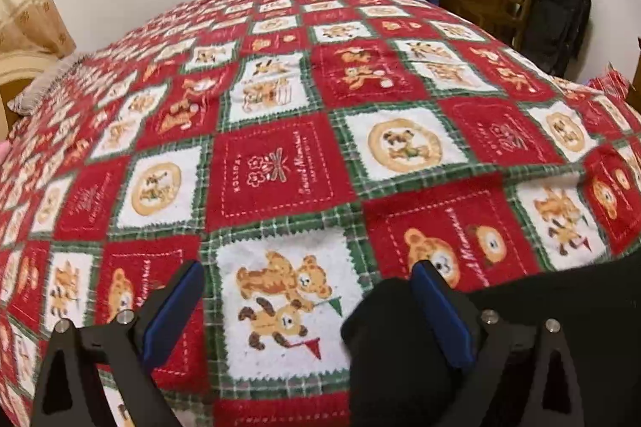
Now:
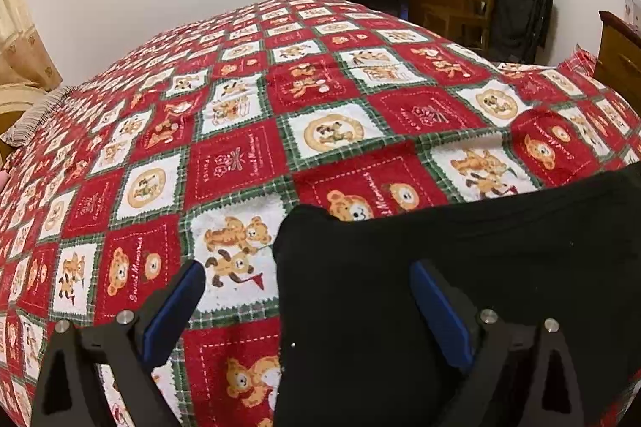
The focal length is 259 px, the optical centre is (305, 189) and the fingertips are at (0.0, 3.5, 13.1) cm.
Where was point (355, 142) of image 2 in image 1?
[439, 166]
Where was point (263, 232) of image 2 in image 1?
[320, 280]
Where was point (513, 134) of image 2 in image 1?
[587, 175]
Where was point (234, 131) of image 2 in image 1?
[273, 124]
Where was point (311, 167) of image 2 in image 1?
[386, 194]
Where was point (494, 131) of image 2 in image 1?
[573, 170]
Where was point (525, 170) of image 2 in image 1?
[593, 218]
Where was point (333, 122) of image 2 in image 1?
[403, 129]
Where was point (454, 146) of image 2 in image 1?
[538, 183]
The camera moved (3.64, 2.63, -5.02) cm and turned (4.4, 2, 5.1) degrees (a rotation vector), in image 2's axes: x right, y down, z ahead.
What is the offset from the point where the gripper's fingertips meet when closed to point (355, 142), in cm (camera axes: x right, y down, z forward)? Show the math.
Same point in image 1: (439, 166)
Lens distortion: too large to triangulate
Depth by eye: about 19.5 cm
Right of the camera = (x - centre x) * depth / focal length = (355 - 305) * 19.5 / 259 = 3.8 cm
Down from the camera = (y - centre y) * depth / focal length = (142 - 189) * 19.5 / 259 = -3.5 cm
From the fingertips = (right, down, depth) - fingertips = (3.8, -3.5, 19.5) - (0.0, 3.5, 13.1) = (3.8, -7.0, 6.4) cm
Is that point where the fingertips would close? no
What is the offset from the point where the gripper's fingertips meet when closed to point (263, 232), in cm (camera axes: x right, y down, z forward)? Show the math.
Same point in image 1: (320, 280)
Lens distortion: small
Without the rotation = (320, 280) rotated by (-4.4, -2, -5.1) degrees = (320, 301)
Disparity in y = 301 - 232 = 69 px
Pixels from centre = 301 - 189 = 112 px
Depth = (focal length * move down - pixels from centre * move ahead) / disparity = (259 * 2.63 - 112 * (-5.02)) / 69 = (681.17 - (-562.24)) / 69 = 1243.41 / 69 = 18.0 cm
Right of the camera = (x - centre x) * depth / focal length = (263 - 305) * 18.0 / 259 = -2.9 cm
Down from the camera = (y - centre y) * depth / focal length = (232 - 189) * 18.0 / 259 = 3.0 cm
From the fingertips = (right, down, depth) - fingertips = (-2.9, 3.0, 18.0) - (0.0, 3.5, 13.1) = (-2.9, -0.5, 4.9) cm
Is that point where the fingertips would close? no
